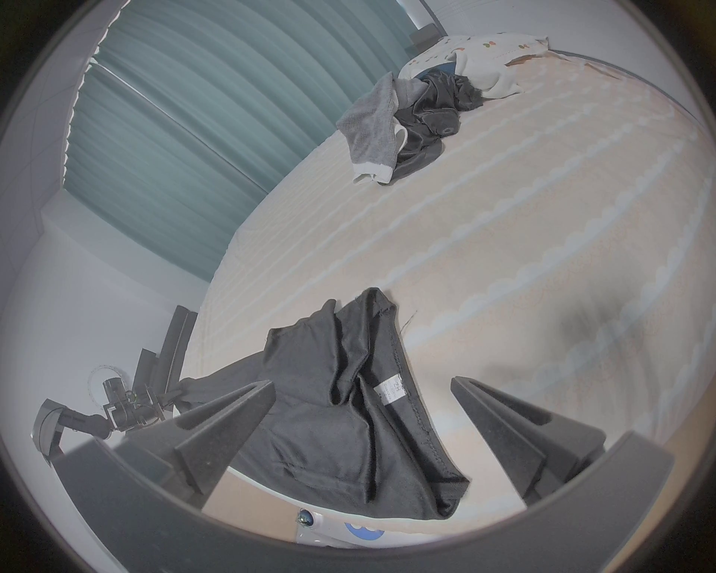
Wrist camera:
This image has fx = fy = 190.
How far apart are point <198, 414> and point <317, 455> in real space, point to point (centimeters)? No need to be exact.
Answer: Approximately 16 cm.
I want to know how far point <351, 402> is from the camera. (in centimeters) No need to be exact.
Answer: Approximately 16 cm.
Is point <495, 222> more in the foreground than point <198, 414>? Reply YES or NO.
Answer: NO.
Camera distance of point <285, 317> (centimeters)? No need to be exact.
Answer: Approximately 32 cm.
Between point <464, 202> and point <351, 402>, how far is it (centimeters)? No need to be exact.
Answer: Approximately 25 cm.
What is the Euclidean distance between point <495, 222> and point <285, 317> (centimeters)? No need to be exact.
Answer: Approximately 33 cm.
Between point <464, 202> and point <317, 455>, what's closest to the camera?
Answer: Point <317, 455>.
